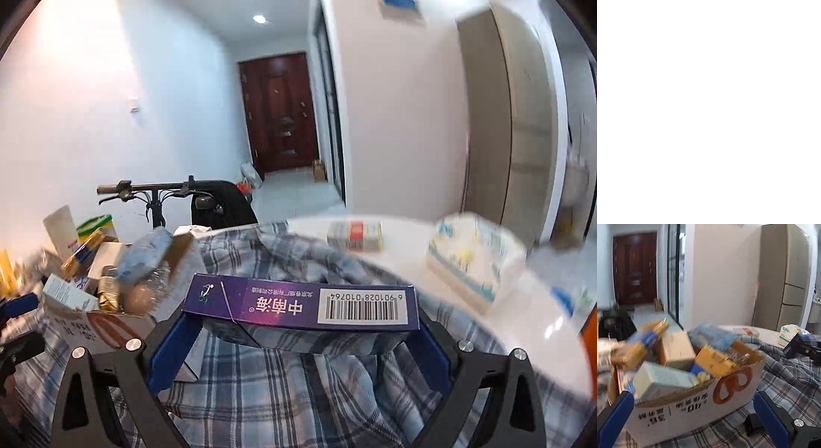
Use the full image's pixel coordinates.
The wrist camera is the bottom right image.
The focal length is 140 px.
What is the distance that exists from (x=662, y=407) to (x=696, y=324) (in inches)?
60.83

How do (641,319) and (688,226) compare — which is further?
(641,319)

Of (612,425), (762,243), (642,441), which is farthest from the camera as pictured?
(762,243)

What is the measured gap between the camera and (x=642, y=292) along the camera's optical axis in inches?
138.34

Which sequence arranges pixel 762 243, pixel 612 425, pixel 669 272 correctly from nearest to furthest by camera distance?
pixel 612 425, pixel 762 243, pixel 669 272

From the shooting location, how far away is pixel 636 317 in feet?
9.39

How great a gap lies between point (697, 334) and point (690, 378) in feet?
0.29

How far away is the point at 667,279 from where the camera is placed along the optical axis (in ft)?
9.22

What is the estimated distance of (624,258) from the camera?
9.449 feet

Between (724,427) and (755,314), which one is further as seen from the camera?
(755,314)

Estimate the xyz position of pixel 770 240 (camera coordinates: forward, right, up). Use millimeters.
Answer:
(1400, 804, 1221)

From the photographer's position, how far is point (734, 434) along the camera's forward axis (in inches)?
7.11

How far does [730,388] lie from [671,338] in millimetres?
110

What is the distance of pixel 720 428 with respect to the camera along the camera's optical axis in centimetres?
19.0

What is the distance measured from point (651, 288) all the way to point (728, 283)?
2769 millimetres

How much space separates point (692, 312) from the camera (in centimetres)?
157.5

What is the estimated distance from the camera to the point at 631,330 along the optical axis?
102.1 centimetres

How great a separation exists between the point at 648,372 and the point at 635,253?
13.306 ft

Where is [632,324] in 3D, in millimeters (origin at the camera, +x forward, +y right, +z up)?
(1055, -620, 105)

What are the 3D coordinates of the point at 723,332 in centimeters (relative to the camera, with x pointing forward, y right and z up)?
(22.1, 2.2, 0.6)

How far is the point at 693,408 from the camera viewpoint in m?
0.16

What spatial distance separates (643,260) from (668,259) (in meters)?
1.11

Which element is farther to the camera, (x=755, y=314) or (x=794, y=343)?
(x=755, y=314)
